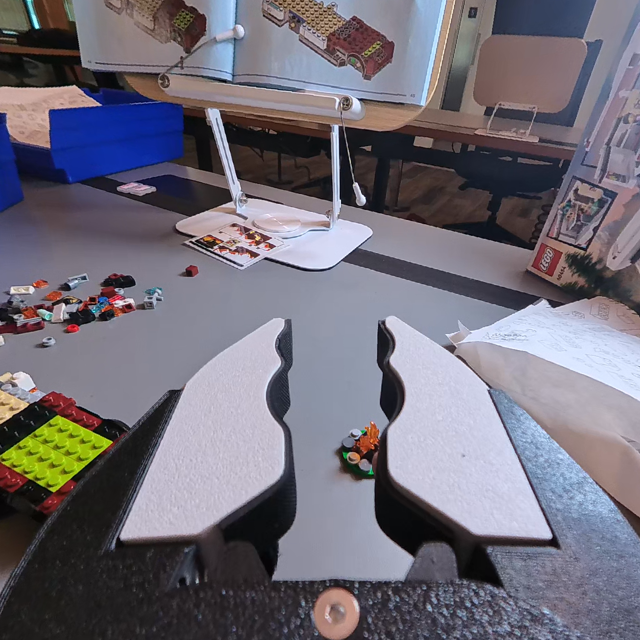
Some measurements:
> How far into the scene is the grey table at [324, 295], counting from the camera?
38.6 centimetres
> Is distance camera to the book stand at [275, 232] smaller than 80 centimetres? True or false?
True
> Is the spot at pixel [321, 29] nearer to the camera than the spot at pixel [292, 144], or the other way round?
The spot at pixel [321, 29]
> Camera-to-spot at pixel [389, 453] range?
7.4 centimetres
> Say how far the grey table at [324, 295] is from the spot at pixel [292, 144].
169.1 centimetres
> How far from the camera would you say the spot at pixel [298, 181] is?
328.7 centimetres
> How far from the camera would you say the spot at pixel [597, 17] is?
403.9 centimetres
> Please report the distance between the lens and the spot at pixel [624, 337].
31.0 centimetres
